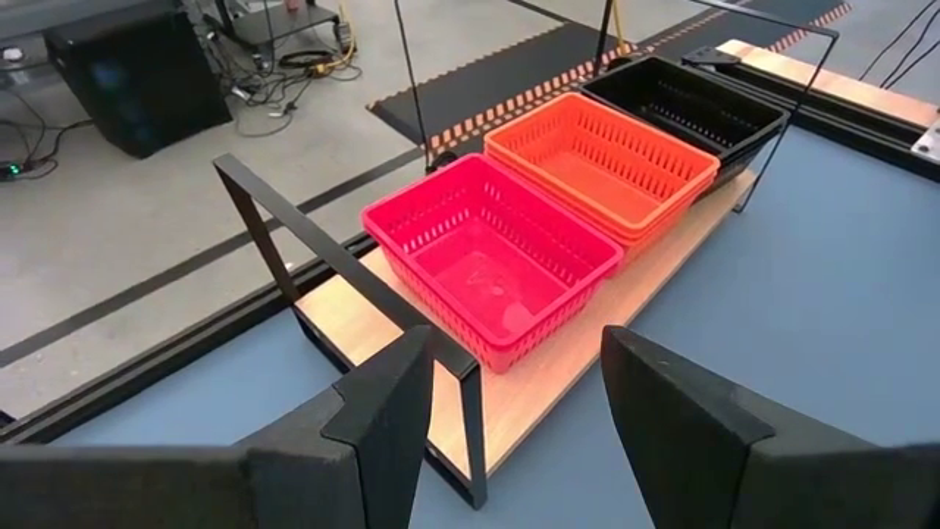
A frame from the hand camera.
[INFO] the black basket at x=716, y=118 lateral side: right
[INFO] distance from camera to the black basket at x=716, y=118: 46.0 cm
